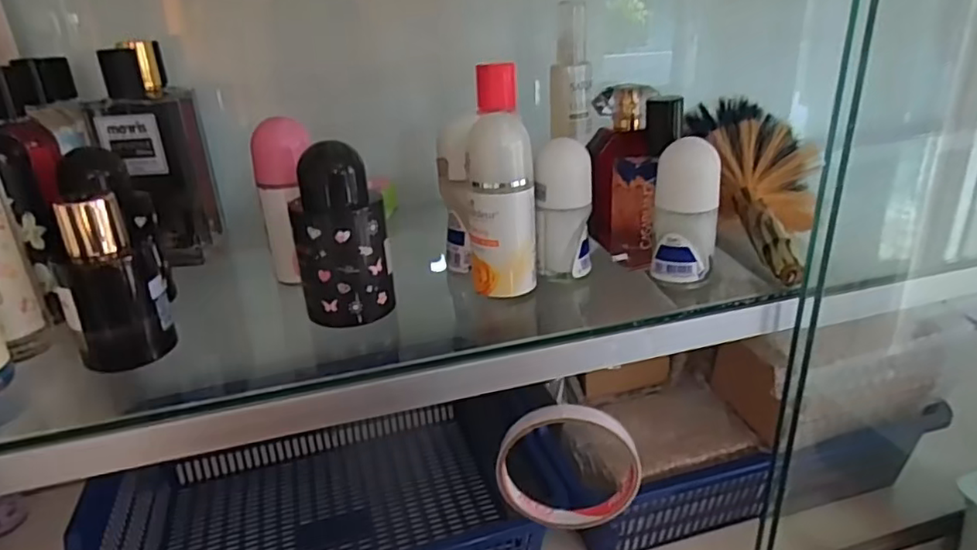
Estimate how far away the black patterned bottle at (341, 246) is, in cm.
35.1
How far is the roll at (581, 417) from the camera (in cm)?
36.0
